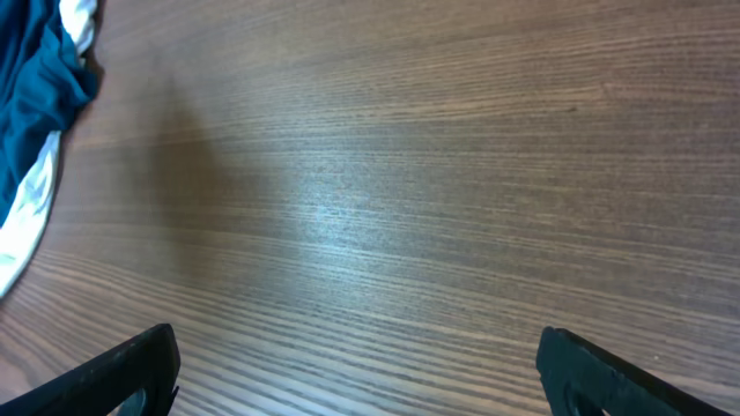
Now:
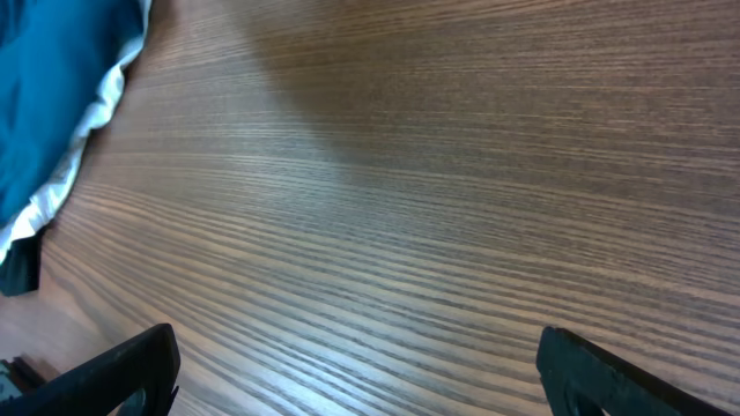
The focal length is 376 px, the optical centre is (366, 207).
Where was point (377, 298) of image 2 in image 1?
[343, 374]
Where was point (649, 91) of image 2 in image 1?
[566, 191]
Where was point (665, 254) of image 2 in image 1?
[589, 332]
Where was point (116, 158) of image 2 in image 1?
[85, 229]
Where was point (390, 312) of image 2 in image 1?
[355, 388]
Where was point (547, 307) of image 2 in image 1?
[497, 382]
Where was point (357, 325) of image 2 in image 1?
[324, 401]
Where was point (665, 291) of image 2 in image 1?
hidden
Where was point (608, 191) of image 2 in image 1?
[540, 275]
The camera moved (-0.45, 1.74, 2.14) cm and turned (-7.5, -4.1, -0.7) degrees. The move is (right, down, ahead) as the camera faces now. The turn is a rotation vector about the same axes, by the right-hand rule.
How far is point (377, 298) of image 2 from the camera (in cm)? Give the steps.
Same point in image 1: (343, 374)
Lens distortion: small
Corrected for the turn = (343, 374) rotated by (7.5, 4.1, 0.7) degrees = (369, 318)
Shift in y = 318 − 298 = 20 px
Pixels from centre = 318 − 207 = 111 px
Depth = (focal length × move down − pixels from centre × move ahead) ÷ shift = (376 × 1.74 − 111 × 2.14) ÷ 20 = (654.24 − 237.54) ÷ 20 = 416.7 ÷ 20 = 20.8 cm
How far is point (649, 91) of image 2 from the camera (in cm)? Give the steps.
Same point in image 1: (566, 191)
Lens distortion: small
Corrected for the turn = (566, 191) rotated by (7.5, 4.1, 0.7) degrees = (606, 142)
Shift in y = 142 − 91 = 51 px
Pixels from centre = 142 − 207 = -65 px
Depth = (focal length × move down − pixels from centre × move ahead) ÷ shift = (376 × 1.74 − (-65) × 2.14) ÷ 51 = (654.24 − (-139.1)) ÷ 51 = 793.34 ÷ 51 = 15.6 cm
